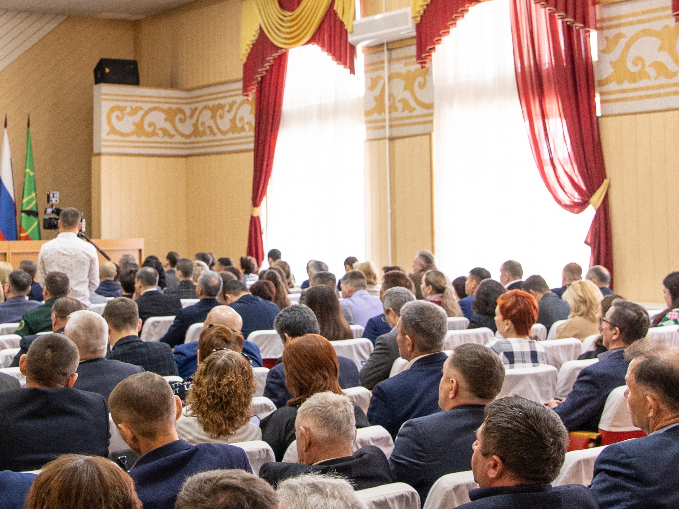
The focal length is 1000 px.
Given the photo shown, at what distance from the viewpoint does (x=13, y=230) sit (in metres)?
13.3

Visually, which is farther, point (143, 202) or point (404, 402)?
point (143, 202)

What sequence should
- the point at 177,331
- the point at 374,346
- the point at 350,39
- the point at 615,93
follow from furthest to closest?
the point at 350,39, the point at 615,93, the point at 177,331, the point at 374,346

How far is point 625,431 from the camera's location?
155 inches

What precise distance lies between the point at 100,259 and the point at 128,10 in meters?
3.99

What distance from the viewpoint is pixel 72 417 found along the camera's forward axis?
127 inches

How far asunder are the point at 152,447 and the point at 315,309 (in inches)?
107

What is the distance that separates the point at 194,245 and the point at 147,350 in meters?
9.95

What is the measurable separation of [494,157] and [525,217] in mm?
698

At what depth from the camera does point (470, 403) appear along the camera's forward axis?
312cm

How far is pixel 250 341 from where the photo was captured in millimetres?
5397

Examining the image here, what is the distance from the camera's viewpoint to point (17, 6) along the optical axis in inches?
527

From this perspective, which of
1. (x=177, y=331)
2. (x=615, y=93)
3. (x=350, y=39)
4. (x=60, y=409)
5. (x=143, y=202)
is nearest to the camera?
(x=60, y=409)

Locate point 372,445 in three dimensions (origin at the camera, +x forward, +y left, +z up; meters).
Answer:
(3.05, -0.09, -0.57)

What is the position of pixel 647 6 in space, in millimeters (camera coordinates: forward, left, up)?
(8832, -2597, 2119)

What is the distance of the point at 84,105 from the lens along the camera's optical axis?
14.4 m

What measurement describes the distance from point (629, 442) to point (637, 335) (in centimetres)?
165

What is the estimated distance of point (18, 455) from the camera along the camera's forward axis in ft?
10.3

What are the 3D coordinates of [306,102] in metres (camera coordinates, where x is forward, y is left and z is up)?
(12.39, 0.42, 1.89)

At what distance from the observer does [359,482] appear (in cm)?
268

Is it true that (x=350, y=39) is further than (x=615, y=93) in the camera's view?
Yes

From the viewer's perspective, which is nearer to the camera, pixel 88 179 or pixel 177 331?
pixel 177 331

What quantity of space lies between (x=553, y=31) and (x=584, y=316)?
437 cm
